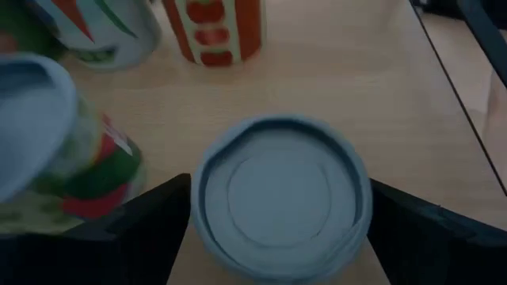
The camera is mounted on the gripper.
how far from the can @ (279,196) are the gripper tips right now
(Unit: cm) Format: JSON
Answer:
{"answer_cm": 1.5}
